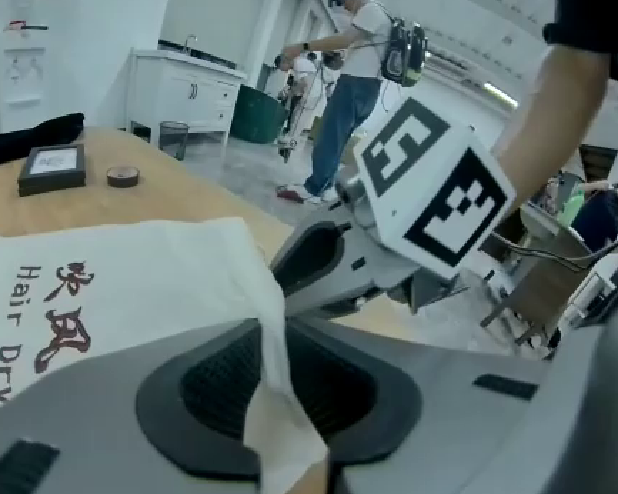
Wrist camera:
Point (223, 84) is at a depth of 1.50 m.
As for point (250, 63) and point (358, 102), the farther away is point (250, 63).
The camera sees point (394, 222) at a depth of 0.09 m.
The distance of point (250, 63) from point (186, 47) is about 1.31 m.
The estimated depth of point (186, 47) from the camera is 1.24 m.
The estimated depth of point (147, 129) from the camera is 1.44 m.
Point (140, 127) appears at a camera distance of 1.37 m.
A straight line from point (358, 102) to point (140, 127) would be 1.84 m long.
